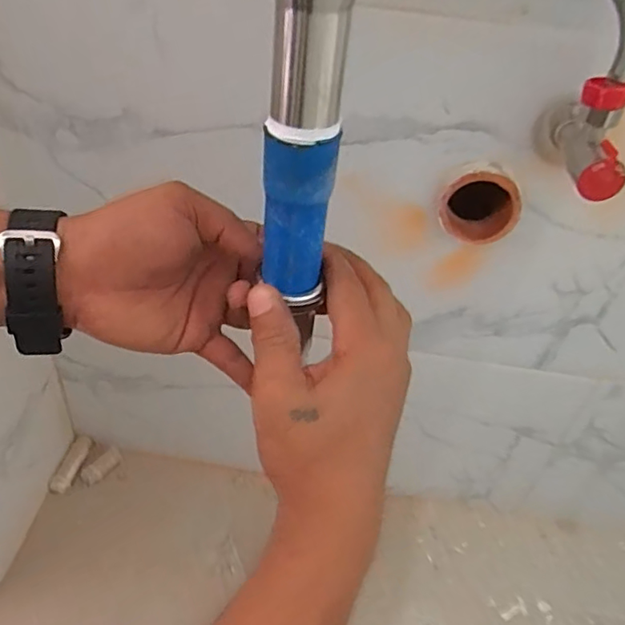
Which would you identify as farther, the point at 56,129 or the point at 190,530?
the point at 190,530

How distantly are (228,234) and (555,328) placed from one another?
356 mm

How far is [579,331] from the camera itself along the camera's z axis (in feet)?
1.718

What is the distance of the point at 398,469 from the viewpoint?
2.273ft

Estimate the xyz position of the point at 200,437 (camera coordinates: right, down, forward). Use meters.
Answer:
(-0.139, 0.156, 0.698)

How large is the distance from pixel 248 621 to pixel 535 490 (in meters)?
0.539

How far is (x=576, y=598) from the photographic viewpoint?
25.59 inches

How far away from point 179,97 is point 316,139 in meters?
0.232

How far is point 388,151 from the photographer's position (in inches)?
17.16

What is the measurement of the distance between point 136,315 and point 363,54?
23.8 centimetres

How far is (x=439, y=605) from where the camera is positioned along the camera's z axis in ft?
2.083

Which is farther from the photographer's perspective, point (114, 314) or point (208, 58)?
point (208, 58)

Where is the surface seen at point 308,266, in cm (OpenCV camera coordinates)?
(-0.2, -2.4, 29.0)

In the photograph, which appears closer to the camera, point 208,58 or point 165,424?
point 208,58

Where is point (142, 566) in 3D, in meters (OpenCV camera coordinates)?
(-0.192, 0.286, 0.635)

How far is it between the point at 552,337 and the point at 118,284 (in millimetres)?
411

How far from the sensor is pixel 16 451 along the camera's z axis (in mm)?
583

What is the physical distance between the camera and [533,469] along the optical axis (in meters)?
0.663

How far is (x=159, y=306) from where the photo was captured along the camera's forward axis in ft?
1.014

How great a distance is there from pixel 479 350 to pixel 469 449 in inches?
6.11

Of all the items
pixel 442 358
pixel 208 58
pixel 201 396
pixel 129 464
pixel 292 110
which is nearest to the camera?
pixel 292 110

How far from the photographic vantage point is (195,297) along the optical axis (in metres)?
0.329

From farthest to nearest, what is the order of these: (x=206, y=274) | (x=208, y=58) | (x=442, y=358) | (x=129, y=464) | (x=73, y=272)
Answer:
(x=129, y=464)
(x=442, y=358)
(x=208, y=58)
(x=206, y=274)
(x=73, y=272)
